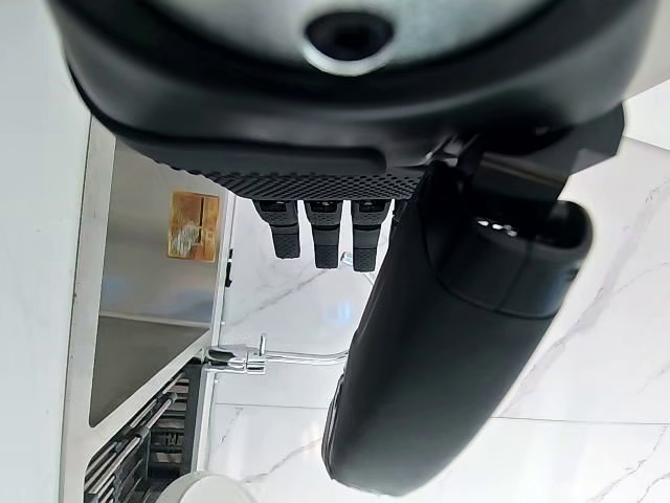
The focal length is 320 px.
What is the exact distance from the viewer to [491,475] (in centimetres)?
73.0

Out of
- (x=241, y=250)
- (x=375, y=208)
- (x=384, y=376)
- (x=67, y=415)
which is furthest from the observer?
(x=241, y=250)

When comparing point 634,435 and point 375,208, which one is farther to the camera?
point 634,435

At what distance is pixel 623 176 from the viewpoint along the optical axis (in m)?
0.721

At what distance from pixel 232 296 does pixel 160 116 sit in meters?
0.640

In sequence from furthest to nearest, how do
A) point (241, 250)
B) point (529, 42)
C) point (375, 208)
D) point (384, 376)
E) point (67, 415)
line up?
point (241, 250) > point (67, 415) > point (375, 208) > point (384, 376) > point (529, 42)

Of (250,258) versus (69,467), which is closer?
(69,467)

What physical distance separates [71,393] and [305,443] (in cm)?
61.8

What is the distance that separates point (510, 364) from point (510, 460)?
0.872 m

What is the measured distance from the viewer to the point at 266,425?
2.253ft

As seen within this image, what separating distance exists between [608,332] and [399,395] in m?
0.919

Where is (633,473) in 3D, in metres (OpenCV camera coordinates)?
(0.731, 0.535, 0.798)

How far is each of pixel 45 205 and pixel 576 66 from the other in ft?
0.706

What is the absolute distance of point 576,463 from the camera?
0.765 metres

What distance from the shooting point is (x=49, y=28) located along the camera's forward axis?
0.147 meters

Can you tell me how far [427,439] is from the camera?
0.074 m

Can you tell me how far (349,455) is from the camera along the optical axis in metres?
0.086

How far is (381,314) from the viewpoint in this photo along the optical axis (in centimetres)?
6.8

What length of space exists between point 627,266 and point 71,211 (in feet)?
3.250

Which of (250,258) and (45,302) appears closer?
(45,302)

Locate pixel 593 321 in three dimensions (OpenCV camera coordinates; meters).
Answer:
(0.571, 0.133, 0.742)

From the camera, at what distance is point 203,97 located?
4.7 cm

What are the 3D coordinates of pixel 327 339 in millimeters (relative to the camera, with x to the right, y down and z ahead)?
(-50, 166, 703)
